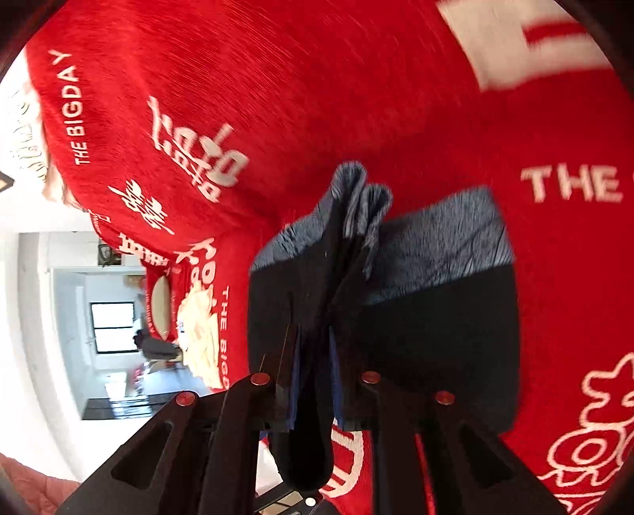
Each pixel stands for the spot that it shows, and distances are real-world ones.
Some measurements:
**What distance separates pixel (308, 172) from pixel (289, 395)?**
About 199 mm.

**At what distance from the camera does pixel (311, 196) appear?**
About 271 mm.

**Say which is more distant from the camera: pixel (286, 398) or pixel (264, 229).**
Pixel (264, 229).

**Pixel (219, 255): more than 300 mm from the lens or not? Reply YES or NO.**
YES.

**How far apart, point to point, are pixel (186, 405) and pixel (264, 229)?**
About 371 mm.

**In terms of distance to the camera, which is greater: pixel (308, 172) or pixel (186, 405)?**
Pixel (308, 172).

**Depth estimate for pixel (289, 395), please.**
About 73 mm.

